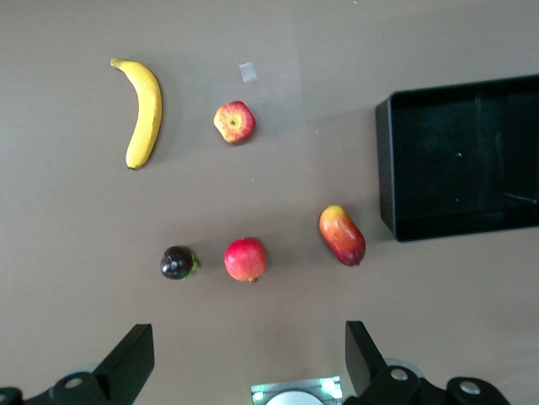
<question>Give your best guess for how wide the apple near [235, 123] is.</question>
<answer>5.9 cm</answer>
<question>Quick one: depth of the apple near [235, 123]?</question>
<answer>53.5 cm</answer>
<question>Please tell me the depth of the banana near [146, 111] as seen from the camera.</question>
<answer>55.3 cm</answer>
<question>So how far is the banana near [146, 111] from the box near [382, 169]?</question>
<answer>42.1 cm</answer>
